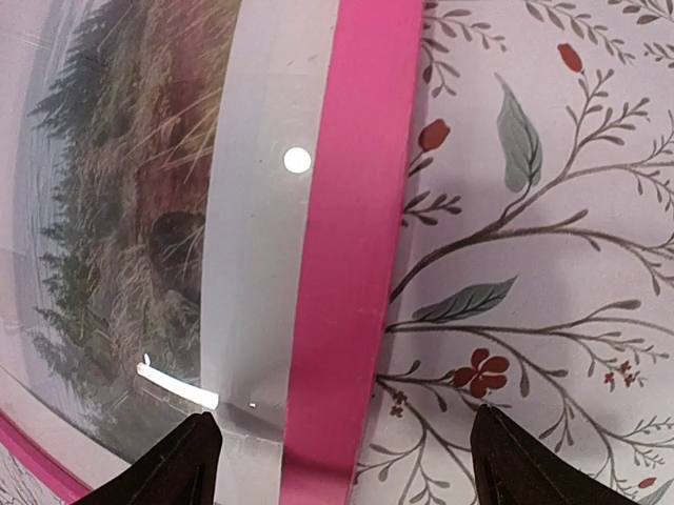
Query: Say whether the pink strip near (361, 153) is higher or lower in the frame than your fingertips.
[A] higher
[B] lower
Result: [A] higher
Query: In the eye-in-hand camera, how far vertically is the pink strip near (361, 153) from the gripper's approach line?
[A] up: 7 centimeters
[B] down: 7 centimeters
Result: [A] up: 7 centimeters
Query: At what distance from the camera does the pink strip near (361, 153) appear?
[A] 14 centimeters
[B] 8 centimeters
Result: [B] 8 centimeters
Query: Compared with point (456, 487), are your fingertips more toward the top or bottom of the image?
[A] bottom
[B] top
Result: [B] top
